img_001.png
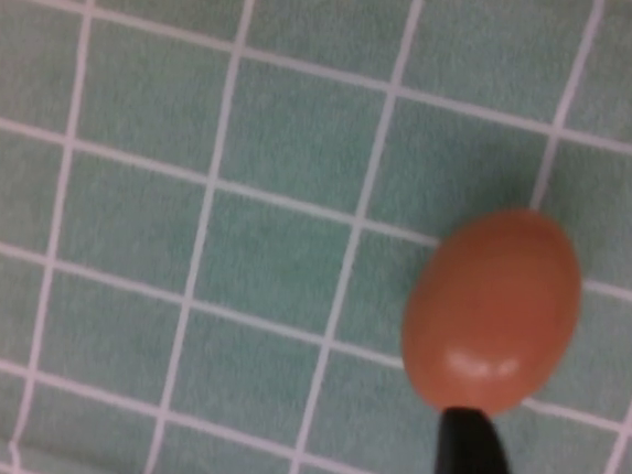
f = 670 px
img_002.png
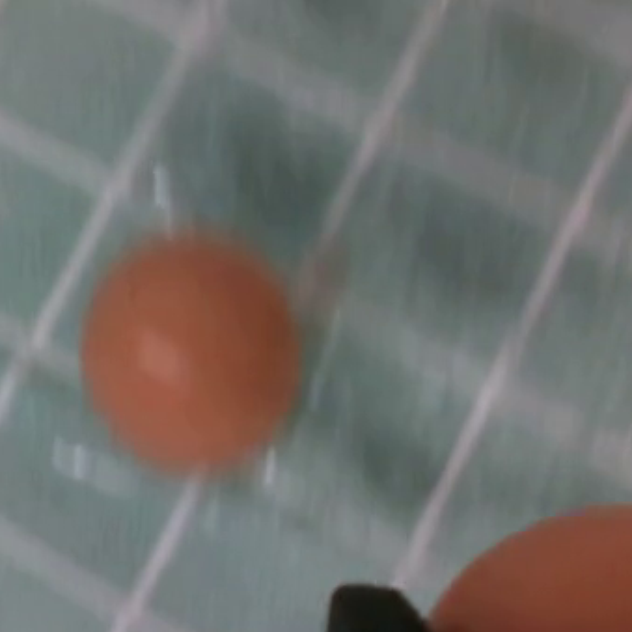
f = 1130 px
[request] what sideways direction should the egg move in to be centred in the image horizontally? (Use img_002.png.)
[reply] Right.
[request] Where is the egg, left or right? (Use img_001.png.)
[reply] Right.
